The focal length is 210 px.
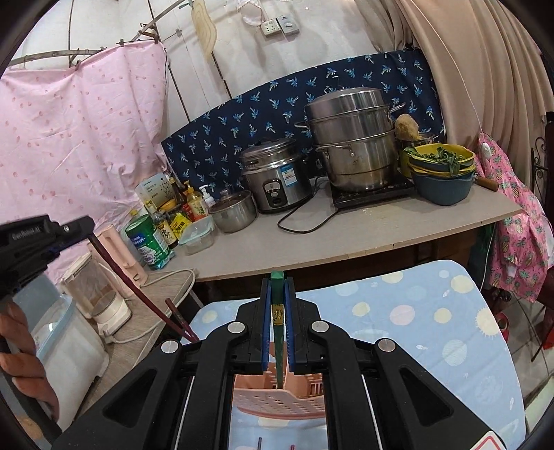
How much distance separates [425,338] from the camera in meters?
0.26

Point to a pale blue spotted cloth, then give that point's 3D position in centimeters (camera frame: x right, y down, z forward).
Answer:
[416,329], at (23.5, 16.6, 28.4)

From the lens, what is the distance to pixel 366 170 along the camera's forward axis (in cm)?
59.0

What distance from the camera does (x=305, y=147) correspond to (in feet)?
3.09

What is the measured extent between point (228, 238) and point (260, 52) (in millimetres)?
936

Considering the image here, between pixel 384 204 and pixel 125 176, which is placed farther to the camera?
pixel 125 176

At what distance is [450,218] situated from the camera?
1.444ft

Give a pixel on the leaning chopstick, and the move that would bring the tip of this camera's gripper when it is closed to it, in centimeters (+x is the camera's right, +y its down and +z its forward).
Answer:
(179, 317), offset (-12.8, 7.3, 10.9)

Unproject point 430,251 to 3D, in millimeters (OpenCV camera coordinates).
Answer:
(510, 65, 589)

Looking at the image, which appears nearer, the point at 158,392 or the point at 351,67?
the point at 158,392

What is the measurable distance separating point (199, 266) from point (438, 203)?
31.04 inches

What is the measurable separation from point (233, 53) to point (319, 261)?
1103 millimetres

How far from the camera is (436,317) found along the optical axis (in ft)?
0.92

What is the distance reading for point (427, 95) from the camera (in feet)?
1.98

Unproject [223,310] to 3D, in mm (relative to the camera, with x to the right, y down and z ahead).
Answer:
(-142, 202, 516)

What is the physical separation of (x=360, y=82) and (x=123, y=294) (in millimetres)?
1252

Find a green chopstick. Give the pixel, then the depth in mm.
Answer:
[279, 332], 117 mm

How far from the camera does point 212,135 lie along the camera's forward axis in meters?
0.97

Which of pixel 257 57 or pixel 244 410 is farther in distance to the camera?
pixel 257 57

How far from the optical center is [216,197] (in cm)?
117.1
